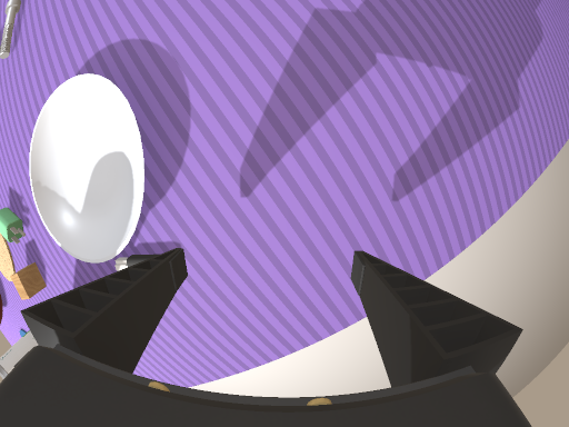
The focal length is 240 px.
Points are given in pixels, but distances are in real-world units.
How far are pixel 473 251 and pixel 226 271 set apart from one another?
4.240 ft

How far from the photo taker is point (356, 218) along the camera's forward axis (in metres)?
0.16

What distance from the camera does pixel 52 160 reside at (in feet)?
0.46

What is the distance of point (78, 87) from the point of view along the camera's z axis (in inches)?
4.52

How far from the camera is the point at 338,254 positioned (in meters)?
0.17

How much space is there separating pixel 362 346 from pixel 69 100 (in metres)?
1.40

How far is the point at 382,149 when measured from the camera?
0.15 metres

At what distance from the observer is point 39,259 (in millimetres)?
179

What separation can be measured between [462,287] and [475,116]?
50.82 inches

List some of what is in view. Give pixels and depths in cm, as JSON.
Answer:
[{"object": "bowl", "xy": [88, 168], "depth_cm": 14.8}, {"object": "cube", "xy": [28, 281], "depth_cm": 16.2}, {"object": "plug", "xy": [15, 226], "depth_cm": 15.4}]

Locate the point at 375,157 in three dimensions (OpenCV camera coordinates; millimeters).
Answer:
(59, -37, 148)

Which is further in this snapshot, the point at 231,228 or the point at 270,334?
the point at 270,334

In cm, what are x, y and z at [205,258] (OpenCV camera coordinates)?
(-5.8, 3.3, 16.9)

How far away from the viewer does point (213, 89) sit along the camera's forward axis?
138 mm

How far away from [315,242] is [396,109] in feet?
0.35

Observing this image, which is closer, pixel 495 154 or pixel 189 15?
pixel 189 15

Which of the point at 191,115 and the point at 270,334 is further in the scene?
the point at 270,334

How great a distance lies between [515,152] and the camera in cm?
14.0
